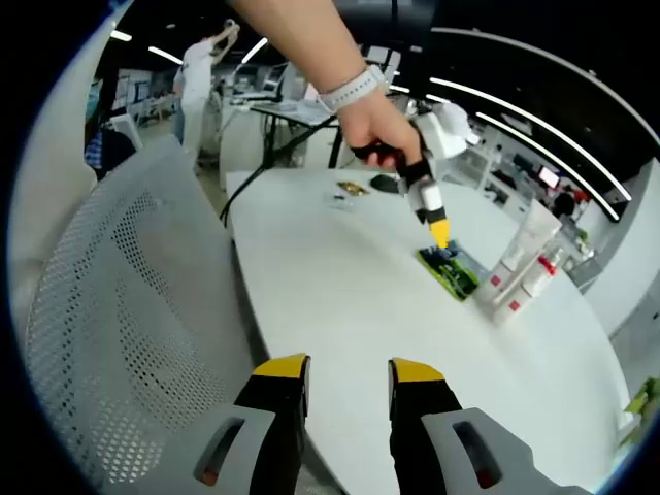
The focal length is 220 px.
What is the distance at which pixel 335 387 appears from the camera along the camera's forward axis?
0.172m

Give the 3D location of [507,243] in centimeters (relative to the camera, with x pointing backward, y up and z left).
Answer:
(-56.3, 4.5, -53.2)

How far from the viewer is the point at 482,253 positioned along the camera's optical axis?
17.44 inches

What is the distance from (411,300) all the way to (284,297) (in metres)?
0.163

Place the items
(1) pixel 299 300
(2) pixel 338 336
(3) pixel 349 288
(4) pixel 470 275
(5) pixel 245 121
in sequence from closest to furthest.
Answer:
(2) pixel 338 336 < (1) pixel 299 300 < (3) pixel 349 288 < (4) pixel 470 275 < (5) pixel 245 121

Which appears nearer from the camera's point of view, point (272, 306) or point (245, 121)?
point (272, 306)

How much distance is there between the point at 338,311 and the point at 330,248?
10.8cm

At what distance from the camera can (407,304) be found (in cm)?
26.8

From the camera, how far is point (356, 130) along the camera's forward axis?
21.5cm

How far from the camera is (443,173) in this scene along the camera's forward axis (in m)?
1.877

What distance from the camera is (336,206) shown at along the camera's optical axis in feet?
1.346

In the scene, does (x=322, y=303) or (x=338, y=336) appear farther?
(x=322, y=303)

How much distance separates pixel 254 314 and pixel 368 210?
0.304 m

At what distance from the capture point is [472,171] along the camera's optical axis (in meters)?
1.677

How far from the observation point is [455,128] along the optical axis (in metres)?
0.204

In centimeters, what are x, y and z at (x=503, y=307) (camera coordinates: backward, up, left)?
(-25.8, -7.5, -24.0)

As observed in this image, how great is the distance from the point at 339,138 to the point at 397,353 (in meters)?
0.845

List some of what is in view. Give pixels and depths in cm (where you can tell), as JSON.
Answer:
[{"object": "white mesh chair", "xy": [113, 341]}, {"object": "pouch", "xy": [448, 270], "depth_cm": 34.1}, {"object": "bottles", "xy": [503, 273], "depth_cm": 26.2}]
